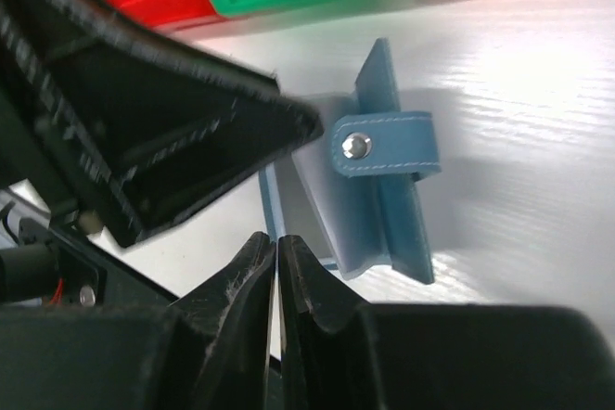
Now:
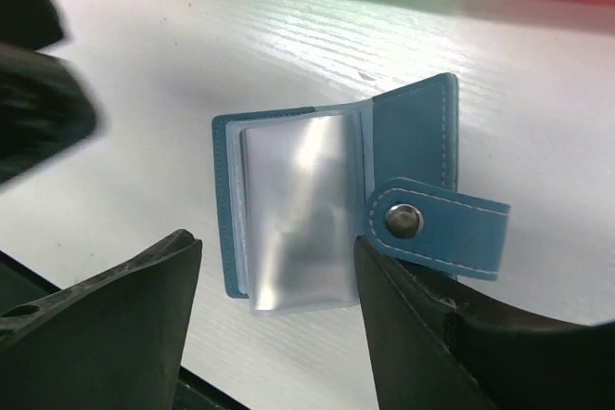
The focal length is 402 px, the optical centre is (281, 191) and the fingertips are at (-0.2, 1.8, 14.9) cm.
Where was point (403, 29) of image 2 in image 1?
[371, 28]
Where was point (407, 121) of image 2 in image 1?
[369, 82]
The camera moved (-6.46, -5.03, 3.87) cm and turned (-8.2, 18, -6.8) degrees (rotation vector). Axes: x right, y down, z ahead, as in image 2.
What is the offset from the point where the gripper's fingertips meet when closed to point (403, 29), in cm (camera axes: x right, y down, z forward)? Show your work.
In image 1: (371, 28)
Lens distortion: small
With the camera's turn undone = (371, 28) rotated by (8.2, -18, 6.8) degrees = (268, -33)
Disparity in x = 268 - 403 = -135 px
Pixels from centre = 268 - 281 = -13 px
Depth = (focal length * move right - pixels from centre * move ahead) / disparity = (402 * (-6.46) - (-13) * 3.87) / (-135) = (-2596.92 - (-50.31)) / (-135) = -2546.61 / (-135) = 18.9 cm
Right of the camera = (x - centre x) * depth / focal length = (403 - 281) * 18.9 / 402 = 5.7 cm
Down from the camera = (y - centre y) * depth / focal length = (29 - 191) * 18.9 / 402 = -7.6 cm
Offset = (right, down, depth) - fingertips = (5.7, -7.6, 18.9) - (-0.2, 1.8, 14.9) = (5.9, -9.4, 4.0) cm
Would closing now pinch that exact spot? no
